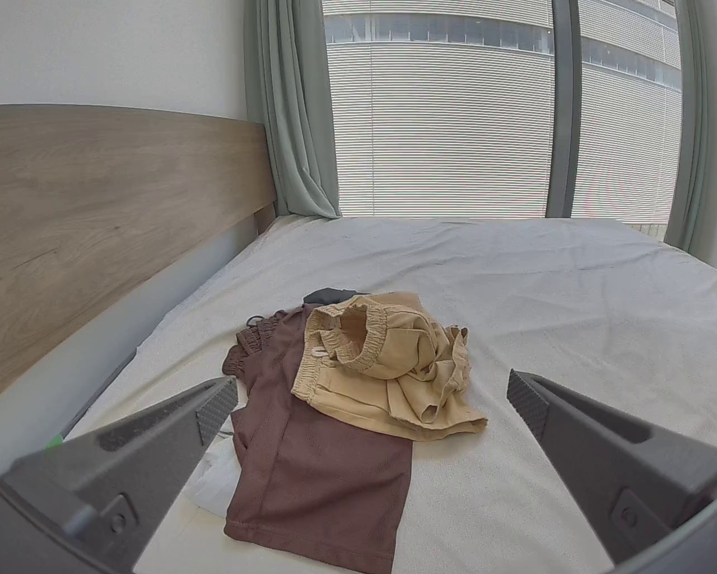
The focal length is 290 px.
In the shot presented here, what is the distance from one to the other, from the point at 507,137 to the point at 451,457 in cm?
158.1

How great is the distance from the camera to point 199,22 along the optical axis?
66.4 centimetres

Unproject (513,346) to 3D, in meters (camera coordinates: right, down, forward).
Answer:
(0.304, 0.126, 0.534)

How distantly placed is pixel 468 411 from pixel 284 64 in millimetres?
1423

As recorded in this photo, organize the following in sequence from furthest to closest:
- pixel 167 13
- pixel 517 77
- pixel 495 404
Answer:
pixel 517 77
pixel 167 13
pixel 495 404

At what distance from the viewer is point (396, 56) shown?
115.0cm

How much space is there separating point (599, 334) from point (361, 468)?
55.9 centimetres

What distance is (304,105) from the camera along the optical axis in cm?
114.8

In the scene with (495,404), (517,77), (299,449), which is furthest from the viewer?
(517,77)

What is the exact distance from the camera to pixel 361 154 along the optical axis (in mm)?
1375

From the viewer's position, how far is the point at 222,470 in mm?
305

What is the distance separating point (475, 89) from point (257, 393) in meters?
1.616

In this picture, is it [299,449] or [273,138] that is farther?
[273,138]

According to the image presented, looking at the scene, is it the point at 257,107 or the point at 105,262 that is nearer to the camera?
the point at 105,262

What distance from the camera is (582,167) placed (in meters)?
1.273

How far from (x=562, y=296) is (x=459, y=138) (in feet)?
3.432

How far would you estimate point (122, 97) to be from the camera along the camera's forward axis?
45.8 cm

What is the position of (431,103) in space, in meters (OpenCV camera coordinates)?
(0.376, -0.925, 1.258)

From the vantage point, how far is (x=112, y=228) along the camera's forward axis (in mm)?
470

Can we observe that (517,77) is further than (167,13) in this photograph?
Yes

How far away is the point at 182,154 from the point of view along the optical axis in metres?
0.677

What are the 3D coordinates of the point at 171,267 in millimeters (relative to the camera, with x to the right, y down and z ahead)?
(-503, -38, 702)

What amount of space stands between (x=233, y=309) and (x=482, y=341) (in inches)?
21.59
